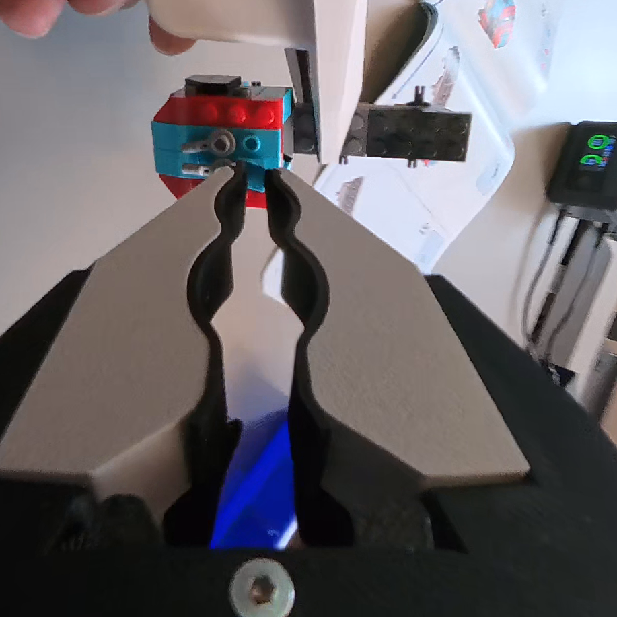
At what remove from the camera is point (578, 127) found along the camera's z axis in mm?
453

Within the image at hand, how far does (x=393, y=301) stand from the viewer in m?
0.093

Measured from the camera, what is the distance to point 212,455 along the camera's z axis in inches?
3.23

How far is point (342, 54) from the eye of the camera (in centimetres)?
14.4

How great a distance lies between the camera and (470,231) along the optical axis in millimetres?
401
